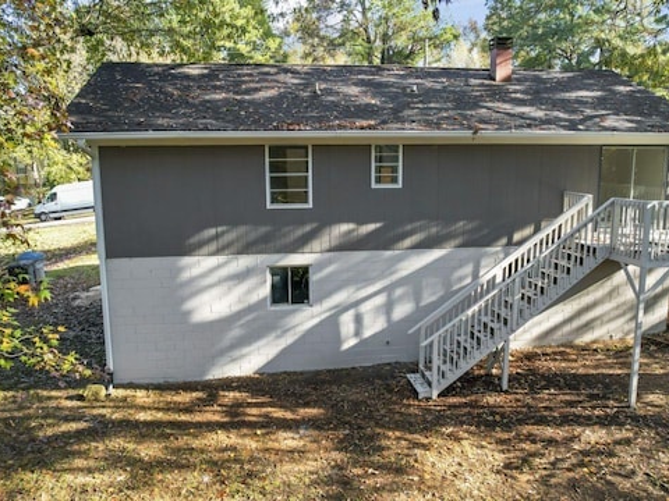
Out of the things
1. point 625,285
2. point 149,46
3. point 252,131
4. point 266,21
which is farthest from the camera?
point 266,21

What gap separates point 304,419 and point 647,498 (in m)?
4.61

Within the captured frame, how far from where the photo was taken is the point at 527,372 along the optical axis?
9470 mm

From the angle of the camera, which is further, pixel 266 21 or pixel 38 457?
pixel 266 21

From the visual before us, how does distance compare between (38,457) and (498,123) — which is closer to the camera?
(38,457)

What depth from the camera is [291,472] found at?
669 cm

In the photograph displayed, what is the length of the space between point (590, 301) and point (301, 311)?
603 cm

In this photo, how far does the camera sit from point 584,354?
403 inches

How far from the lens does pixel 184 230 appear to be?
9.34 meters

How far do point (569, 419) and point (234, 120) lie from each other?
7.27m

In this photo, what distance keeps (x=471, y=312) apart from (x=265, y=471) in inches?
163

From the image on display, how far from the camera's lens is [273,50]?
25.8 metres

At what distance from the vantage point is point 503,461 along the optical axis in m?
6.80

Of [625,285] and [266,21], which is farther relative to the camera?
[266,21]

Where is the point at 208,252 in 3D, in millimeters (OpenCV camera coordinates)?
(-2267, 36, 9448)

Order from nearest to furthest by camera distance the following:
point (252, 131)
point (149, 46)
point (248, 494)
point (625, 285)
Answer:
point (248, 494) → point (252, 131) → point (625, 285) → point (149, 46)

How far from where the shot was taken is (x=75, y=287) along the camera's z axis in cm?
1632

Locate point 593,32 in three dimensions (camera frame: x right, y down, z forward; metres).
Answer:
(11.47, -9.67, 22.81)

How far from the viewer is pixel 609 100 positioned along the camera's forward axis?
10985 millimetres

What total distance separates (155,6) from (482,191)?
9.77 m

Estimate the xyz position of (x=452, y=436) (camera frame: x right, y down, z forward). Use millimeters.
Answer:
(1688, 2662, 7418)

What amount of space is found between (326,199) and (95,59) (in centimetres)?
987

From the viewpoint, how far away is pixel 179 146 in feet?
29.8
